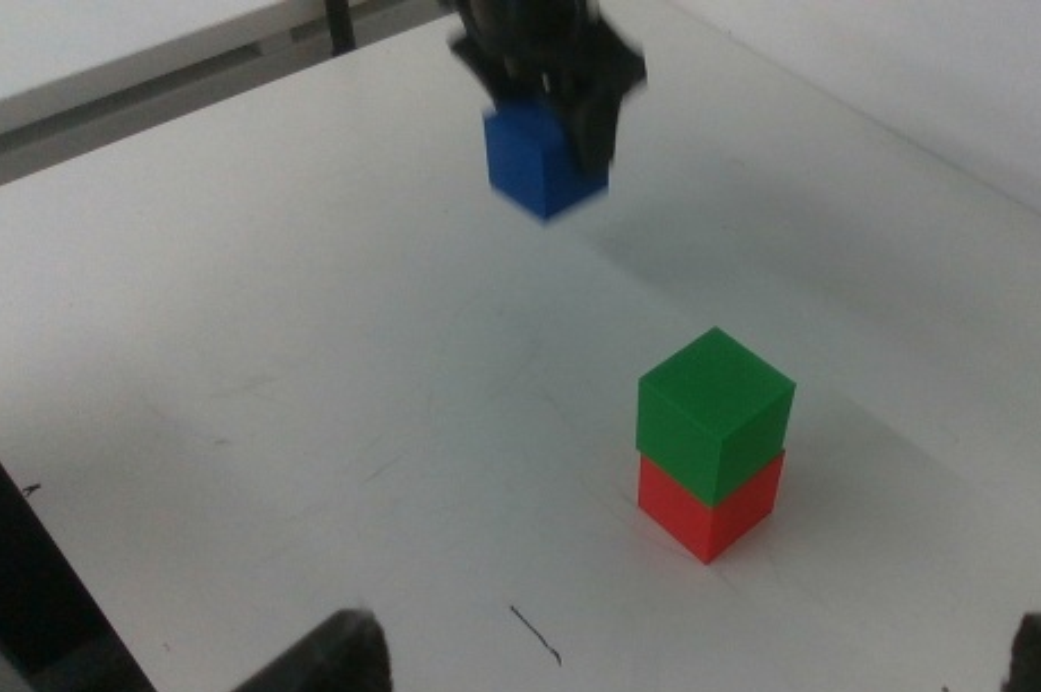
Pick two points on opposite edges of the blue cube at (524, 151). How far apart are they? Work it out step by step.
True size ≈ 6.6 cm
Endpoints: (492, 115), (572, 204)
Size in pixels = sqrt((572 - 492)^2 + (204 - 115)^2) = 120 px
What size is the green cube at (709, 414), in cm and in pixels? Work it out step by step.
True size ≈ 6.8 cm
Endpoints: (666, 470), (755, 358)
Size in pixels = sqrt((755 - 666)^2 + (470 - 358)^2) = 143 px
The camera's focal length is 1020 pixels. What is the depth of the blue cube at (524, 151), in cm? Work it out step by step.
Depth = focal length * true size / size in pixels = 1020 * 6.6 / 120 = 56.1 cm
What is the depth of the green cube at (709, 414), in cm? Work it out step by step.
Depth = focal length * true size / size in pixels = 1020 * 6.8 / 143 = 48.5 cm
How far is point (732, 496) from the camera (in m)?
0.48
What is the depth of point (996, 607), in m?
0.51
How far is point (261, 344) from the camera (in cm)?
60.1
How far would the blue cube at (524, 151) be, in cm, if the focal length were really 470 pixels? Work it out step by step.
Depth = focal length * true size / size in pixels = 470 * 6.6 / 120 = 25.9 cm
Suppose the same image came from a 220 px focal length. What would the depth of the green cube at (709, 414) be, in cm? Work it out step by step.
Depth = focal length * true size / size in pixels = 220 * 6.8 / 143 = 10.5 cm
